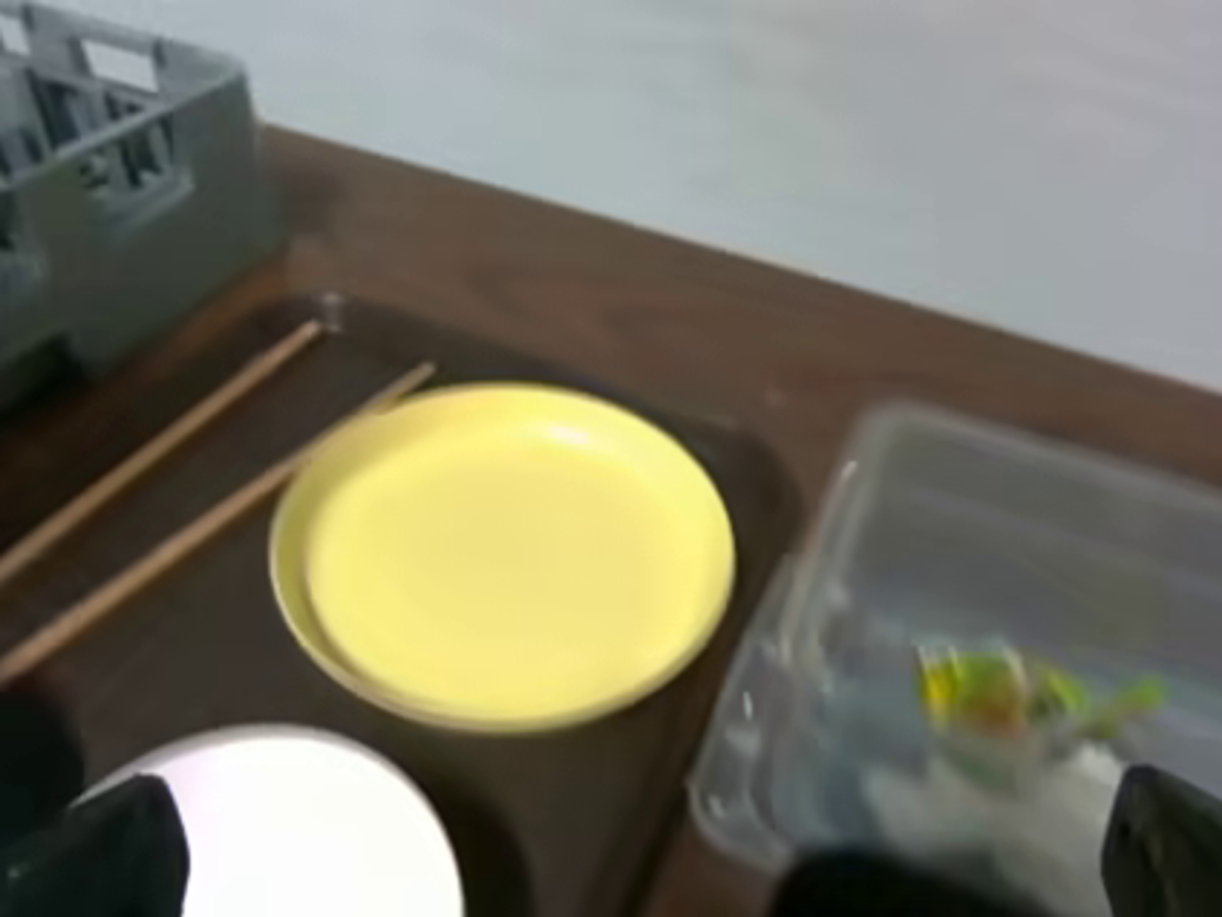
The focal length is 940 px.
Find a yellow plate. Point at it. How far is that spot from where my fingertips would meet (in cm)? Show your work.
Where the fingertips would meet: at (623, 858), depth ≈ 9.5 cm
Yellow plate: at (502, 549), depth ≈ 39.7 cm
Forward = object depth − fingertip depth = 39.7 − 9.5 = 30.2 cm
Right of the fingertips ≈ -5.2 cm
Down from the fingertips ≈ -2.0 cm
Distance = √(forward² + right² + down²) = √(30.2² + (-5.2)² + (-2.0)²) = 30.7 cm
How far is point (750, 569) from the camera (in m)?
0.40
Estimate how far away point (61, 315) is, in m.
0.43
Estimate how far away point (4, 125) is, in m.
0.58
